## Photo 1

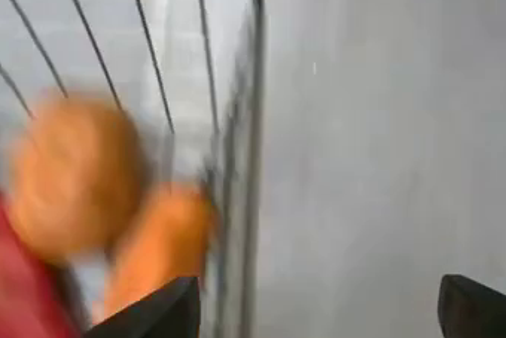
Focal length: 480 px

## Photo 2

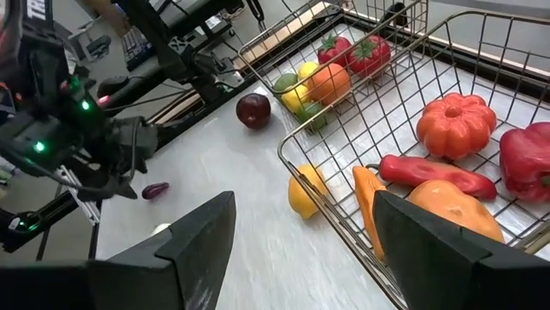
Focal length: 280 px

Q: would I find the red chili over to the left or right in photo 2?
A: right
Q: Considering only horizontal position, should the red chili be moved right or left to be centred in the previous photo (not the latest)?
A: right
